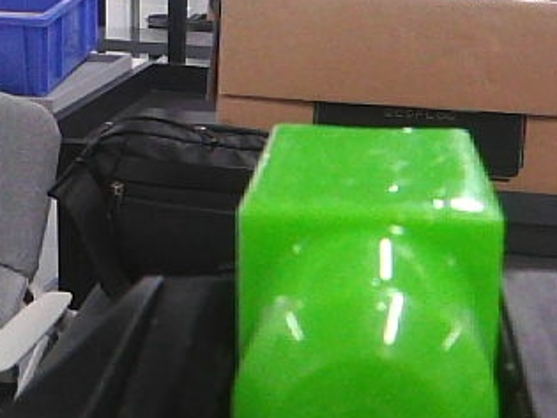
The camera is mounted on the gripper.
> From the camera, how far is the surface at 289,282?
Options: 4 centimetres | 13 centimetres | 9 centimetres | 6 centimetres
9 centimetres
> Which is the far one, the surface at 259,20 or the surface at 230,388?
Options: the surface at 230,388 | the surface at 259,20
the surface at 259,20
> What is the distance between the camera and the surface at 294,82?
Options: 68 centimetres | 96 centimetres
96 centimetres
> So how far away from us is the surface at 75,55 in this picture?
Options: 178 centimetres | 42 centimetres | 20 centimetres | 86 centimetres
178 centimetres
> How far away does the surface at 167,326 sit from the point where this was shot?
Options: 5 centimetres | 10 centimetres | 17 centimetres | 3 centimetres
10 centimetres
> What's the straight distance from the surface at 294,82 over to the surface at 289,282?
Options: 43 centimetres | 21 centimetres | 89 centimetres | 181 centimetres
89 centimetres
